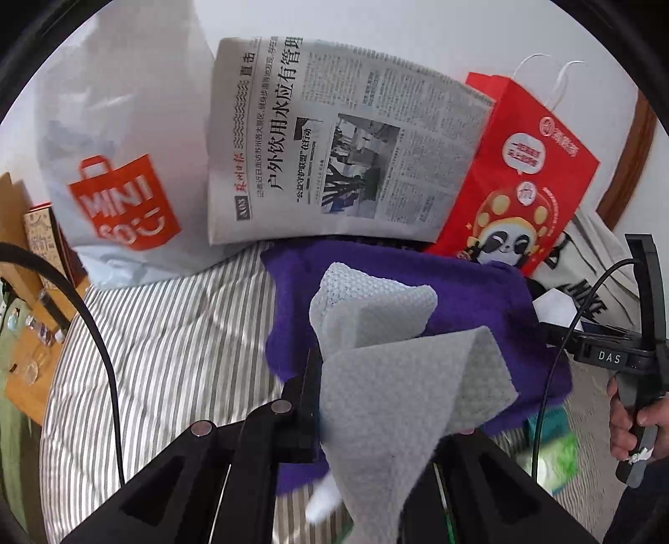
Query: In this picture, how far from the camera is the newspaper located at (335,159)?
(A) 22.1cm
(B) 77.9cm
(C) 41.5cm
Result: A
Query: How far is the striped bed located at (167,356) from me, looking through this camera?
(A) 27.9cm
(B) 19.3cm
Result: B
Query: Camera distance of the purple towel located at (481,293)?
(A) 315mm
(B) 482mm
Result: A
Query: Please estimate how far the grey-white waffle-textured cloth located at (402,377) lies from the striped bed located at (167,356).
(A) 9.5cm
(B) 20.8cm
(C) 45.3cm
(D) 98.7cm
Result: B
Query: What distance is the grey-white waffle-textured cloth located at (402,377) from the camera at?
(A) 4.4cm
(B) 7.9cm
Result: B
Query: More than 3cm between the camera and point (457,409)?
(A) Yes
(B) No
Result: A
